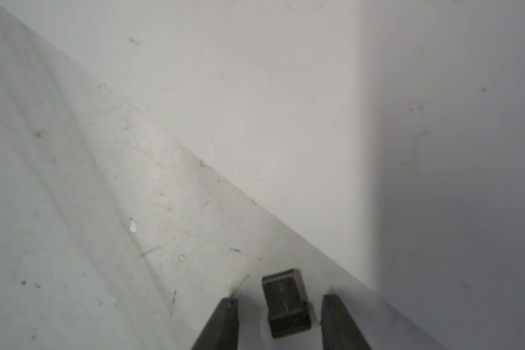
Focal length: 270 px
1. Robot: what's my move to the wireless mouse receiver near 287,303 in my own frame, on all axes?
0.3 cm to the right, 0.3 cm up and 0.1 cm forward to get there.
